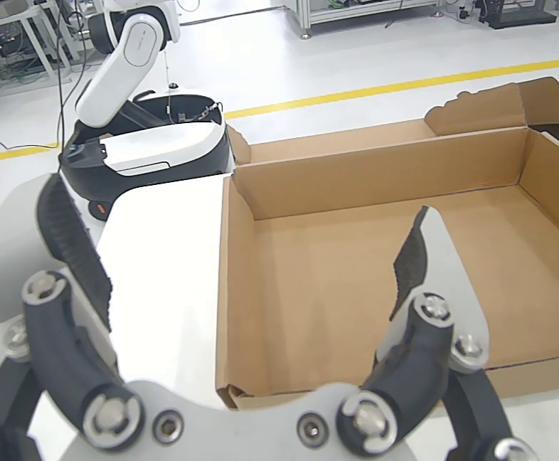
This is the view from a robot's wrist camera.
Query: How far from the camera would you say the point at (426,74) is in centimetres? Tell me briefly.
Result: I'd say 213.5 cm.
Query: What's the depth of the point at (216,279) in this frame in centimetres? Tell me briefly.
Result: The camera is 35.3 cm from the point at (216,279).
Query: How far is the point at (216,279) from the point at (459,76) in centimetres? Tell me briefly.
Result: About 231.0 cm, straight-line.
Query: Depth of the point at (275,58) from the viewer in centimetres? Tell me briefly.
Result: About 255.2 cm.
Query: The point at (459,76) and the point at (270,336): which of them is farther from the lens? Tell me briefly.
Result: The point at (459,76), by depth.
